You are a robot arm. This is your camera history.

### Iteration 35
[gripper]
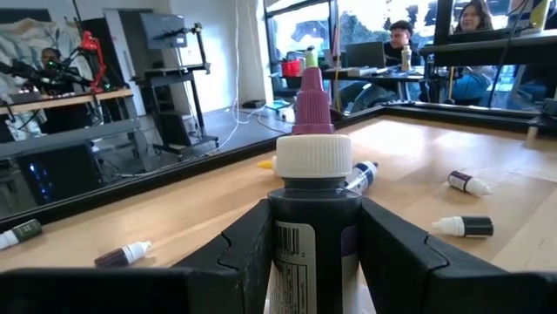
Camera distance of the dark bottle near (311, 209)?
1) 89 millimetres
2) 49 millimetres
1
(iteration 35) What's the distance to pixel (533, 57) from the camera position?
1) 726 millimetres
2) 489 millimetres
1

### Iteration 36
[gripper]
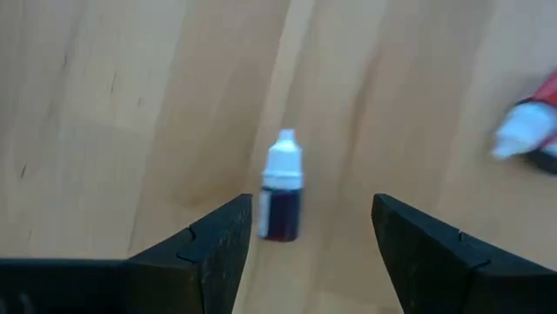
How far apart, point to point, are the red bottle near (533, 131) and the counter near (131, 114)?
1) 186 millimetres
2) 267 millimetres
1

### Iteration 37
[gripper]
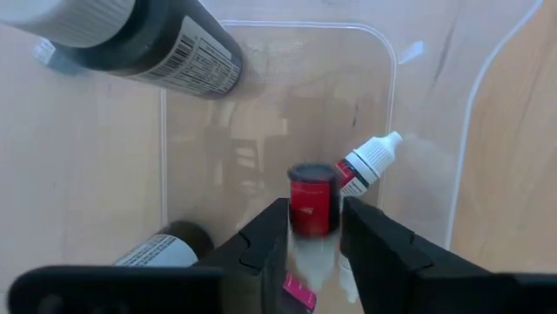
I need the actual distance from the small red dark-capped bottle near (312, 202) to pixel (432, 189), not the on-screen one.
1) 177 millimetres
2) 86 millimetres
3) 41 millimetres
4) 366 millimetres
2
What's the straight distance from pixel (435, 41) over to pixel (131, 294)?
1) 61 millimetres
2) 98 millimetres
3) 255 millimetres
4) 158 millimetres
4
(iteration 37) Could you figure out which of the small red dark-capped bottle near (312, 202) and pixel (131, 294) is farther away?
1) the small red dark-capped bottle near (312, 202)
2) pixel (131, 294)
1
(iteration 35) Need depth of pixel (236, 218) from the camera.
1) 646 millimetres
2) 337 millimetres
2
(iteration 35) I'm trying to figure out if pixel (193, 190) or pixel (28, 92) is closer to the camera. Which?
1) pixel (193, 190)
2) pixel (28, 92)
1
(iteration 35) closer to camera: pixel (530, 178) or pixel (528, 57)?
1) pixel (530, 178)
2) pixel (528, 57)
1
